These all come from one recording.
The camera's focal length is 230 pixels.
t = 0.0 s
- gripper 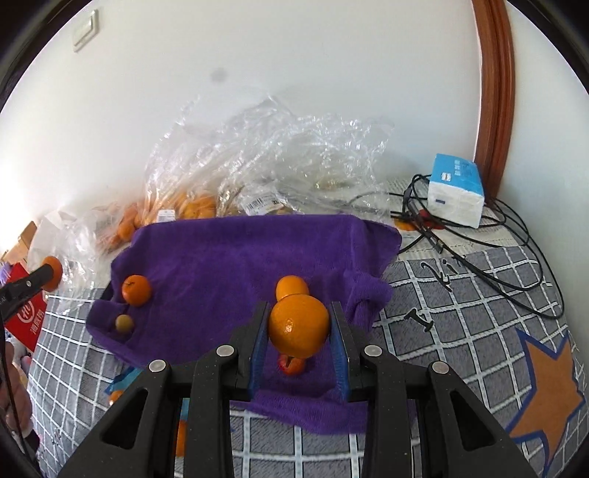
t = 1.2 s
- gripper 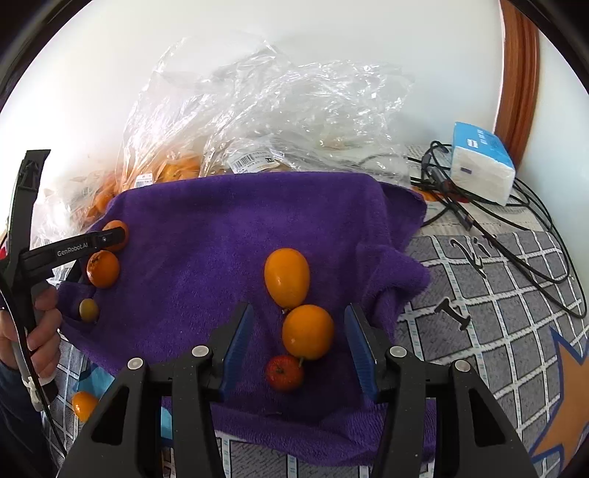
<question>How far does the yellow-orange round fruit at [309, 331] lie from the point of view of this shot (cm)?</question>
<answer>11.8 centimetres</answer>
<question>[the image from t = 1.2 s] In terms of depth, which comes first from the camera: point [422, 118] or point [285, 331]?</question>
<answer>point [285, 331]</answer>
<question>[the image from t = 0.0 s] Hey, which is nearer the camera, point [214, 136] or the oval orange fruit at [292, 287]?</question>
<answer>the oval orange fruit at [292, 287]</answer>
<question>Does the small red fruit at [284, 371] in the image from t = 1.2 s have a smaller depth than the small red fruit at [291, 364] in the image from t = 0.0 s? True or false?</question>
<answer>true</answer>
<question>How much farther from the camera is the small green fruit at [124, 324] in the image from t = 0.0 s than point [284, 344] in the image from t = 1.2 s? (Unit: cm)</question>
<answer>7.6 centimetres</answer>
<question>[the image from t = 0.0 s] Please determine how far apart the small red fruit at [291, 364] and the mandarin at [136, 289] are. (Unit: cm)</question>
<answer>20.8 centimetres</answer>
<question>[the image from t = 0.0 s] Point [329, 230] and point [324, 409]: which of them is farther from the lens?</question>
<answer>point [329, 230]</answer>
